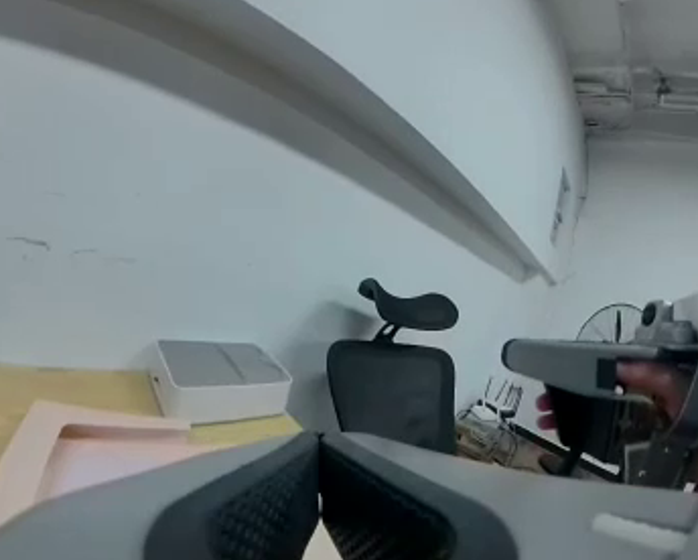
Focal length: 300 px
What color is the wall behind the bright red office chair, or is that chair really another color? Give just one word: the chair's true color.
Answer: Black
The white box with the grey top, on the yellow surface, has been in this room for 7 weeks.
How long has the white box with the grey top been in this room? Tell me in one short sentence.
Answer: It has been in this room for 7 weeks.
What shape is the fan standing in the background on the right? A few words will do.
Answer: Round, like a circle
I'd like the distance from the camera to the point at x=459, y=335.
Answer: 170.7 cm
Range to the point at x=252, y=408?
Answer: 58.3 cm
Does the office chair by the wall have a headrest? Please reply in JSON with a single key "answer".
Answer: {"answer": "yes"}
